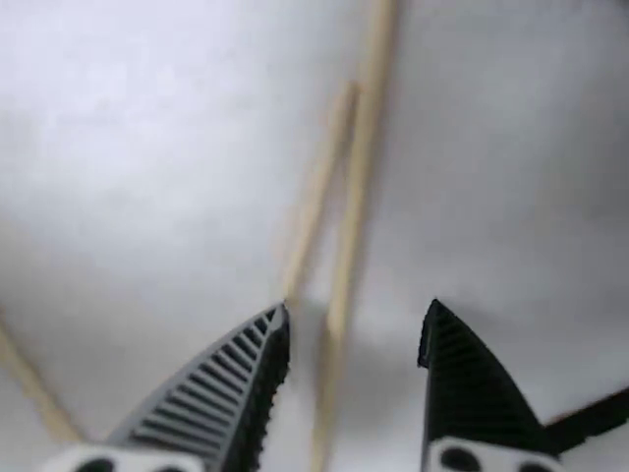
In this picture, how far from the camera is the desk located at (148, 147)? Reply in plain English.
The range from the camera to the desk located at (148, 147) is 11.1 cm.

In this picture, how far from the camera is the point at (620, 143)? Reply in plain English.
The range from the camera to the point at (620, 143) is 11.1 cm.

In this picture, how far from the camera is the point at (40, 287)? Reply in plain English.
The range from the camera to the point at (40, 287) is 12.7 cm.

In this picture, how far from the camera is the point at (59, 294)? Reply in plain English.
The range from the camera to the point at (59, 294) is 12.8 cm.

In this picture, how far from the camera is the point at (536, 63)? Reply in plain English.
The range from the camera to the point at (536, 63) is 10.3 cm.

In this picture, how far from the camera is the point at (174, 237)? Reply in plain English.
The range from the camera to the point at (174, 237) is 12.1 cm.

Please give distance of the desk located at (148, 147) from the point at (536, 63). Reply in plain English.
Taking depth into account, the desk located at (148, 147) and the point at (536, 63) are 9.4 cm apart.

